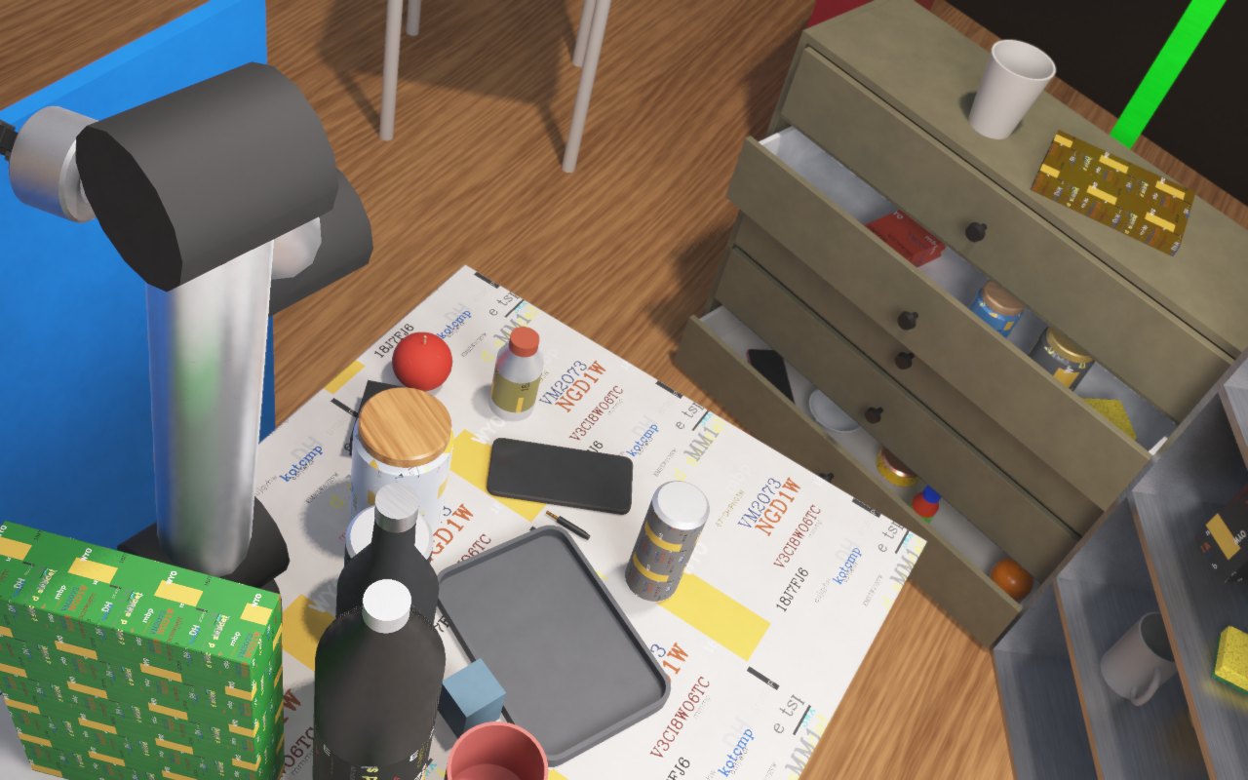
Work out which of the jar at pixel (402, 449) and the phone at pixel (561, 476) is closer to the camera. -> The jar, I think.
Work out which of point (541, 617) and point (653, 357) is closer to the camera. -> Point (541, 617), I think.
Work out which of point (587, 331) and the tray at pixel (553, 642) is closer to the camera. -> The tray at pixel (553, 642), I think.
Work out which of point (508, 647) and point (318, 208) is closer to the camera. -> Point (318, 208), I think.
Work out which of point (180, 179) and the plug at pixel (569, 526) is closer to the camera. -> Point (180, 179), I think.
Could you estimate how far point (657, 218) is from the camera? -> 99.9 in from the camera.
